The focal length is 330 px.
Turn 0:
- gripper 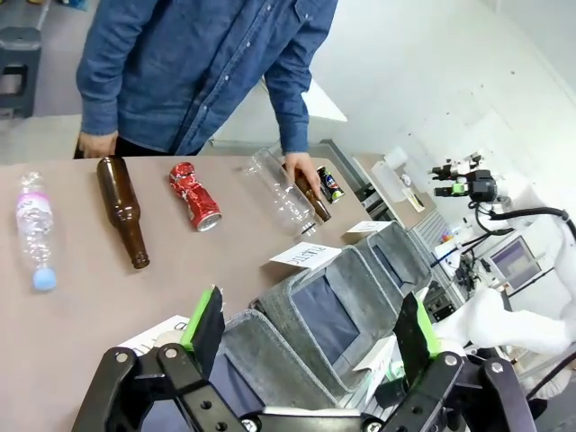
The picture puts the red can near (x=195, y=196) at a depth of 58.1 centimetres.
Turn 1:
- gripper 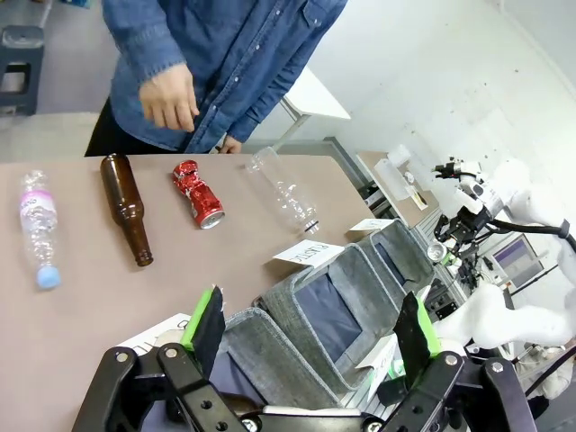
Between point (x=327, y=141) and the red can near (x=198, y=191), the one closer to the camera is the red can near (x=198, y=191).
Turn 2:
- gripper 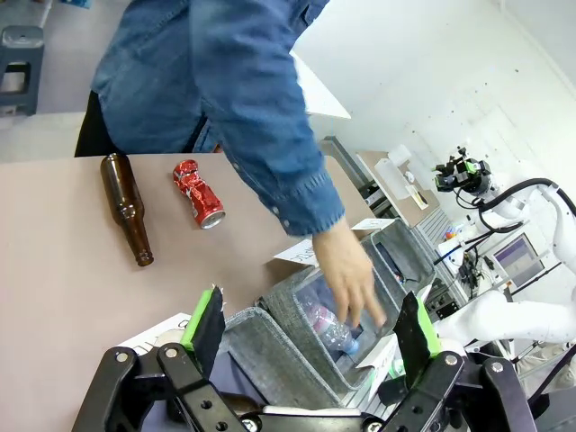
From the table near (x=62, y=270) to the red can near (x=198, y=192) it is 28.7 centimetres.
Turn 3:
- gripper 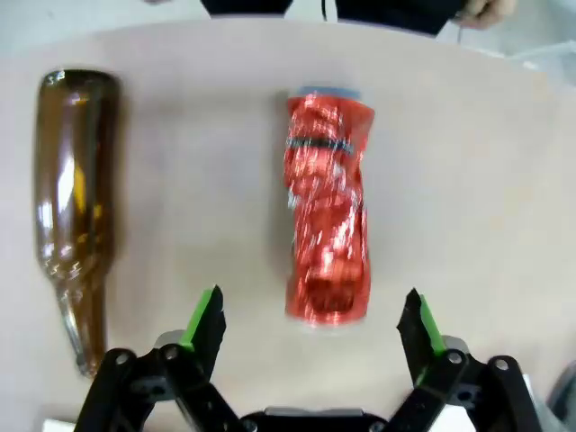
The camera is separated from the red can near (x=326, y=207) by 17.1 centimetres.
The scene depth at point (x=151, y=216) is 20.0 centimetres.
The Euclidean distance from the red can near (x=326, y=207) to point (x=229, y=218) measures 6.7 centimetres.
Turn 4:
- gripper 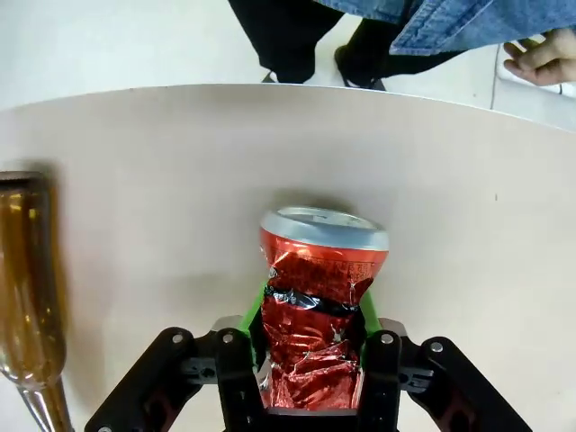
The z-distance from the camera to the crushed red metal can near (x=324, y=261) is 11.2 centimetres.
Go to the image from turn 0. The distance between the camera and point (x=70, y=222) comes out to 42.1 centimetres.
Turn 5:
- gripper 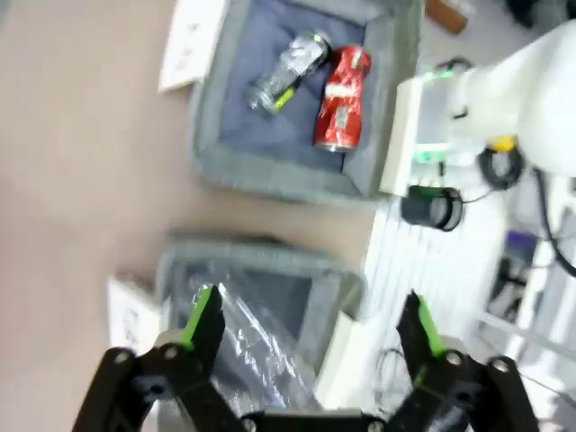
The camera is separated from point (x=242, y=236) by 39.7 centimetres.
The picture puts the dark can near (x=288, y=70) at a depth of 34.7 centimetres.
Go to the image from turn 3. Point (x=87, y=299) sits 17.1 centimetres from the camera.
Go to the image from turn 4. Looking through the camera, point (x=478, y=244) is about 16.0 centimetres away.
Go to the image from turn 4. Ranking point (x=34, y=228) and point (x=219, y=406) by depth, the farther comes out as point (x=219, y=406).
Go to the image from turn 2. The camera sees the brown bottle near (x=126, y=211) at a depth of 45.5 centimetres.
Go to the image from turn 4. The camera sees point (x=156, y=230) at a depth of 15.6 centimetres.
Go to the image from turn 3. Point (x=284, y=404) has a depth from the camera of 23.7 centimetres.
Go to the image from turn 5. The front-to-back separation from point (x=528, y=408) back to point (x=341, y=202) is 24.7 centimetres.
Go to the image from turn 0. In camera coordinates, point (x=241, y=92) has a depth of 71.3 centimetres.
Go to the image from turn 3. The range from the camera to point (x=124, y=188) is 19.4 centimetres.
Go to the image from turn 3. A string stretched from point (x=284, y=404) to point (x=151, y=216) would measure 17.9 centimetres.
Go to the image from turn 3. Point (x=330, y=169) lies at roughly 16.8 centimetres from the camera.
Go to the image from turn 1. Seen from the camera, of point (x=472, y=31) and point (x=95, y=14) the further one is point (x=472, y=31).
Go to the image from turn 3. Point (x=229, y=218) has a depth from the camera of 20.6 centimetres.
